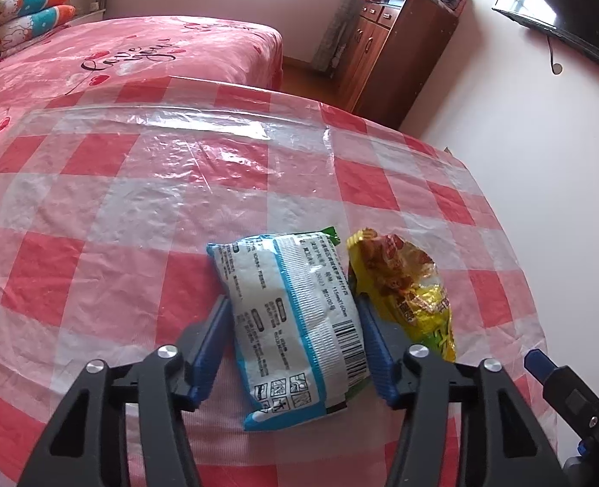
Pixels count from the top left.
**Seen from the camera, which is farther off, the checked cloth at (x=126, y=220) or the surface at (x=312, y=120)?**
The surface at (x=312, y=120)

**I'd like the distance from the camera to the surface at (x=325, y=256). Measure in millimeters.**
120mm

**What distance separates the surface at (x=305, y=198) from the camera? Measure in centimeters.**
18.6cm

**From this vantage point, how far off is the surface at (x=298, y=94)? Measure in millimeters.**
1607mm

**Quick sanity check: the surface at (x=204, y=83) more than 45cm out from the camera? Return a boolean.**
False

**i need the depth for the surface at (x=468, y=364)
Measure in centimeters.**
14.4cm

